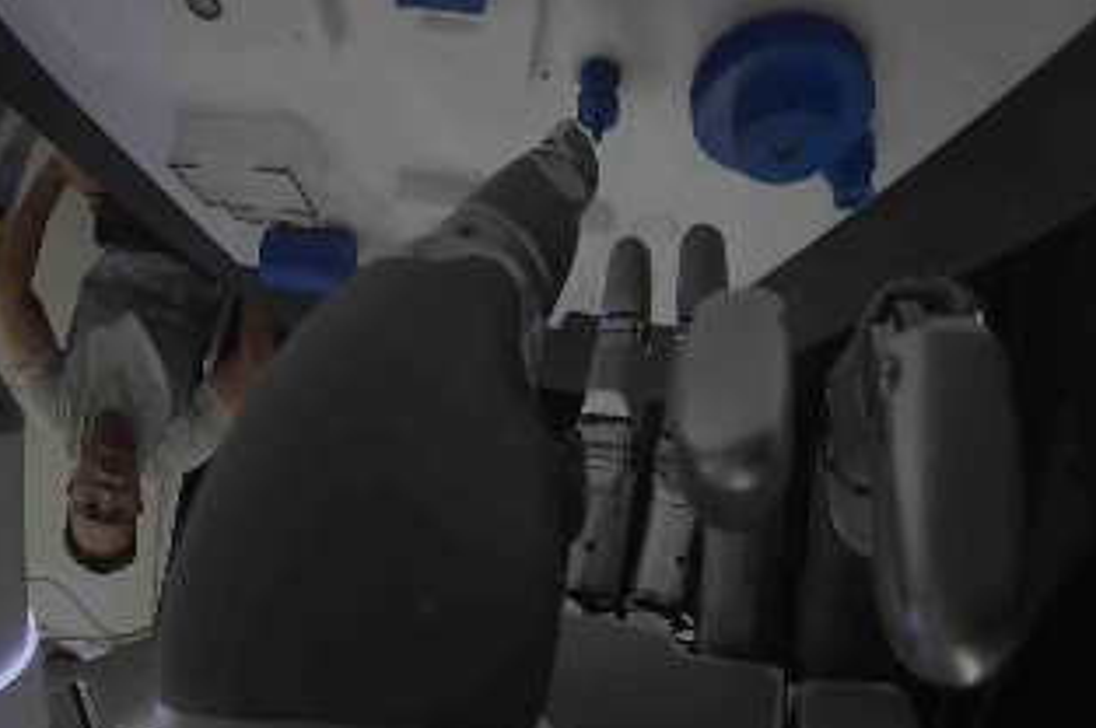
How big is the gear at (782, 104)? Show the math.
Actual span ≈ 4.6 cm
Opposite edges: (782, 12), (782, 183)
Span in the image = 183 − 12 = 171 px
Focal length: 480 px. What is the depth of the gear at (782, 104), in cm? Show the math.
Depth = focal length × actual span ÷ span in the image = 480 × 4.6 ÷ 171 = 12.9 cm
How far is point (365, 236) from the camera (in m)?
0.283
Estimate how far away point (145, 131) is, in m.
0.183
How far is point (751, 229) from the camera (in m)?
0.209
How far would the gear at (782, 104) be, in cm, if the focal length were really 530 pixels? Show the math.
Depth = focal length × actual span ÷ span in the image = 530 × 4.6 ÷ 171 = 14.3 cm
